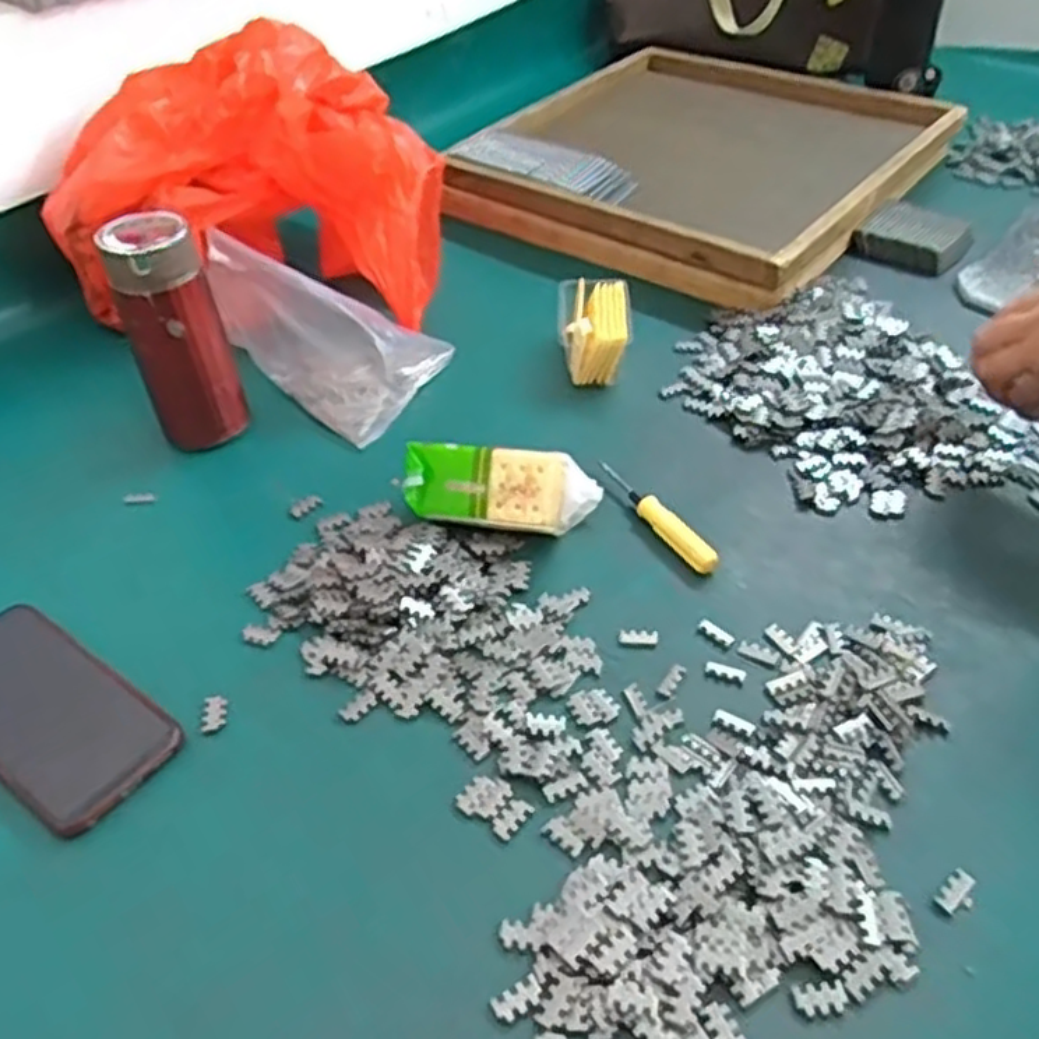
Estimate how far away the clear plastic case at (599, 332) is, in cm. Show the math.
Edges: (593, 280), (593, 387)
Physical span ≈ 8.8 cm
Apparent span = 387 − 280 = 107 px
Focal length ≈ 920 px
Distance = focal length × physical span / apparent span = 920 × 8.8 / 107 = 75.7 cm
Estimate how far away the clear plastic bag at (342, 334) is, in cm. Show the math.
Edges: (207, 242), (450, 361)
Physical span ≈ 21.6 cm
Apparent span = √((450 − 207)² + (361 − 242)²) = 271 px
Distance = focal length × physical span / apparent span = 920 × 21.6 / 271 = 73.3 cm
